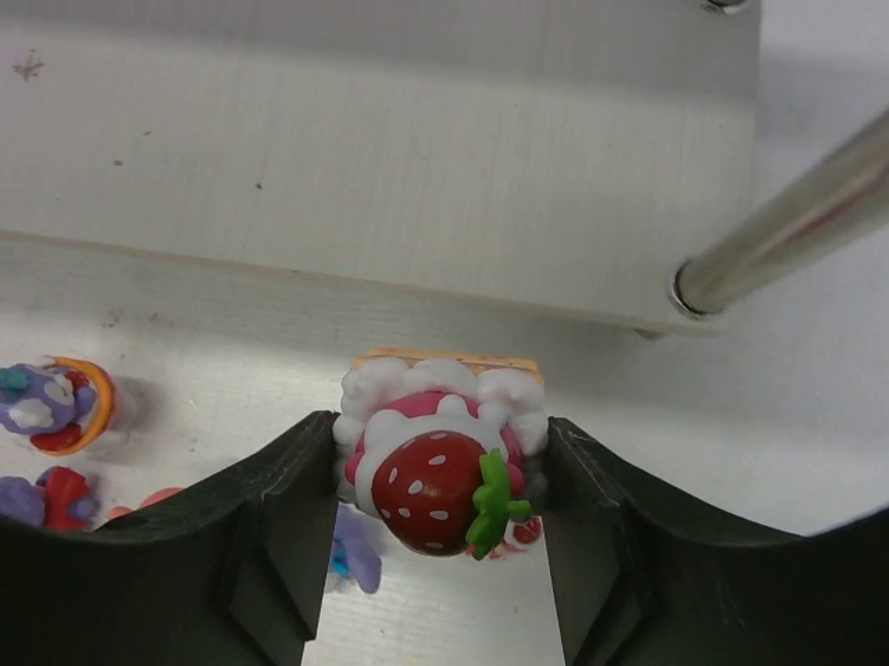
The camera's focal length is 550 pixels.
If the gripper were lined up over the plastic toy at x=439, y=433 but meant to reach the metal leg at x=838, y=201, which way should it shift in the image, left or right?
Answer: Right.
Turned a quarter turn clockwise, would the plastic toy at x=439, y=433 sit above the metal leg at x=838, y=201 in the picture?
Answer: Yes.
